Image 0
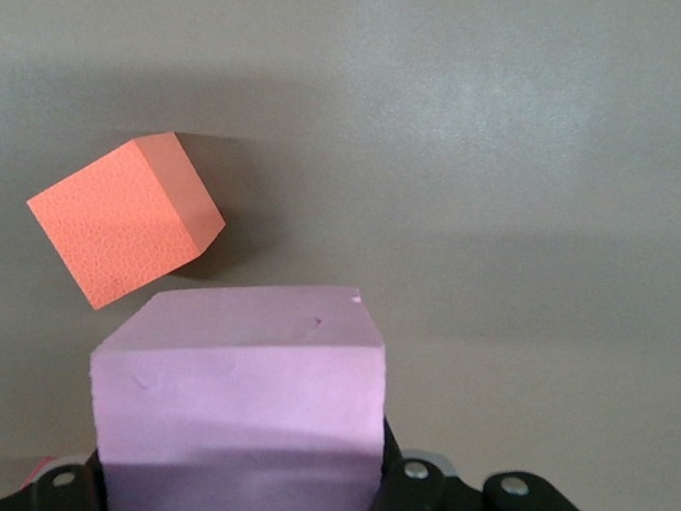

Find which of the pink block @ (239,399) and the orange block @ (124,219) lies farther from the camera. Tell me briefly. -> The orange block is the farther one.
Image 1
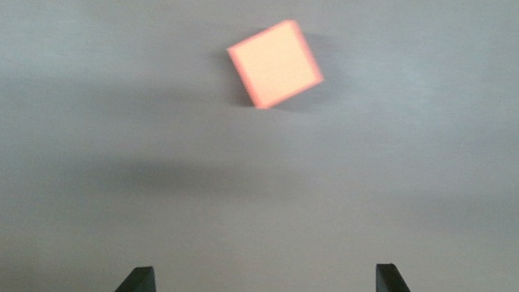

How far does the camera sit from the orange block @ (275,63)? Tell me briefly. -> Its depth is about 33.0 cm.
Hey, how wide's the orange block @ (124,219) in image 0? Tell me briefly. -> Best guess: 8.0 cm.
